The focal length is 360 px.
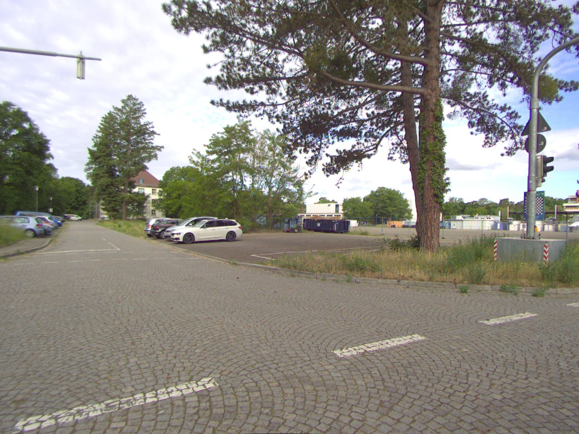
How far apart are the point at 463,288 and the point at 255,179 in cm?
3124

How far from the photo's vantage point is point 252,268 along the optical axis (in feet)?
35.9

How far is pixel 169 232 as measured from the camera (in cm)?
2165

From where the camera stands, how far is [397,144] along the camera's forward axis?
790 inches

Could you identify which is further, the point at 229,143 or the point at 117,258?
the point at 229,143

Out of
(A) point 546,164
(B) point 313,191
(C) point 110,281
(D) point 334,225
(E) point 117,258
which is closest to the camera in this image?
(C) point 110,281

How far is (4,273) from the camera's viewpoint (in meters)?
9.02

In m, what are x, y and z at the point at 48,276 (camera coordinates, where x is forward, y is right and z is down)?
(8.40, -5.78, 1.38)

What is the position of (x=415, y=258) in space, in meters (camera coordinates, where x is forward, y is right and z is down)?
(10.27, 3.60, 1.14)

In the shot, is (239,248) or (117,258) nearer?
(117,258)

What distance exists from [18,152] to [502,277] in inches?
3822

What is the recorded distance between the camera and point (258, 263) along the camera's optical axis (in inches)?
445

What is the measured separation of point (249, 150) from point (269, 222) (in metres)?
7.39

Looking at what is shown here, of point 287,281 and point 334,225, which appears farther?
point 334,225

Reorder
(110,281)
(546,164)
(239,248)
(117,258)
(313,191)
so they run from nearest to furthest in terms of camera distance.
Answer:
(110,281) → (546,164) → (117,258) → (239,248) → (313,191)

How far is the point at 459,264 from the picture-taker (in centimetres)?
1031

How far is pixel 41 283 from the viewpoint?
7.77 meters

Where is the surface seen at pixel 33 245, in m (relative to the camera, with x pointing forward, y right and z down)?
(16.58, -12.13, 1.27)

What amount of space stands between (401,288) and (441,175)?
666 centimetres

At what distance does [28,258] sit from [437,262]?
44.3 ft

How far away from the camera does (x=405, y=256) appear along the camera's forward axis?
11.0 m

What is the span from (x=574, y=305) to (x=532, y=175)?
5.21 metres

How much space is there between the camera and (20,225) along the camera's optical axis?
75.0ft
